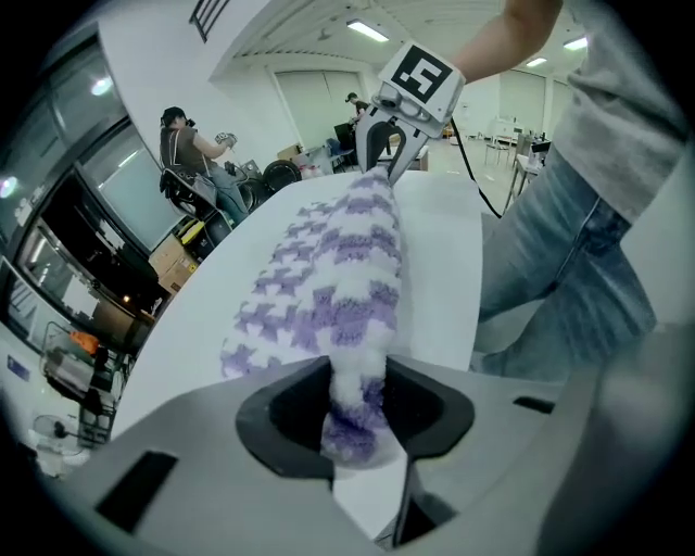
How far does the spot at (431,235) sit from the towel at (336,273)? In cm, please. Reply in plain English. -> Straight-line distance, the towel at (336,273) to the spot at (431,235): 14.4 centimeters.
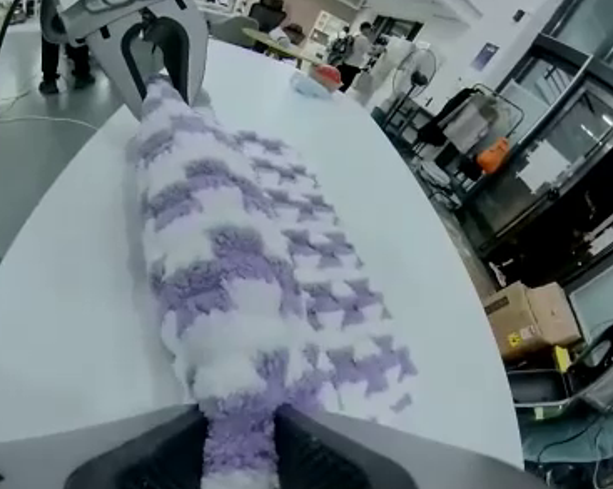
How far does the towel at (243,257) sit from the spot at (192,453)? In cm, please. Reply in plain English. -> Straight-line distance, the spot at (192,453) to the towel at (243,257): 8.6 centimeters.
